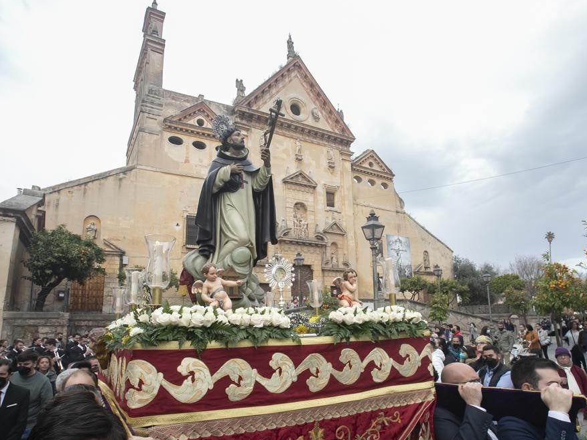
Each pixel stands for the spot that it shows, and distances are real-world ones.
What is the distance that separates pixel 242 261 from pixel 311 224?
2478cm

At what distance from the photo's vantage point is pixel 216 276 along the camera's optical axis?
4.85 m

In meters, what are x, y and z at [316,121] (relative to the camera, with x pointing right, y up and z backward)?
(1.77, 7.63, -32.98)

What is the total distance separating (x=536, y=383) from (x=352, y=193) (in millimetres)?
30798

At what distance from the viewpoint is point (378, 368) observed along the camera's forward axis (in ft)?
12.4

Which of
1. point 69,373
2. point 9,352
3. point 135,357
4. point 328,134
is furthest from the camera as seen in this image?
point 328,134

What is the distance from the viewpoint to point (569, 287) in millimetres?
11212

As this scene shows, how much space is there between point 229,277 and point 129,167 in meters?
22.1

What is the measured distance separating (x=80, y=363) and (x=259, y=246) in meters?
2.77

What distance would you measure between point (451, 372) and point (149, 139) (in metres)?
26.5

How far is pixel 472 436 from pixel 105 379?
333cm

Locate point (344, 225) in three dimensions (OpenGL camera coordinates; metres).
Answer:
(3.73, -0.39, -31.64)

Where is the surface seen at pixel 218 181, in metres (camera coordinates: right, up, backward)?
(-1.01, 0.52, -5.70)

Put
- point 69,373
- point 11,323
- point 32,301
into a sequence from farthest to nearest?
point 32,301 > point 11,323 > point 69,373

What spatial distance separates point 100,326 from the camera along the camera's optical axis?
63.7 feet

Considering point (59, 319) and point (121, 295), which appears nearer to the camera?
point (121, 295)

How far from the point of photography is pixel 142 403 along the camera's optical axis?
2736mm

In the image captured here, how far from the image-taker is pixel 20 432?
427 centimetres

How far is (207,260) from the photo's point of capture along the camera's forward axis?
5.79 metres

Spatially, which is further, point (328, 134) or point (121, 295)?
point (328, 134)

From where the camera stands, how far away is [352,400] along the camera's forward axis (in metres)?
3.49

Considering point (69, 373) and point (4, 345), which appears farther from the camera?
point (4, 345)

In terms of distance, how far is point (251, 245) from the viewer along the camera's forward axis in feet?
19.1
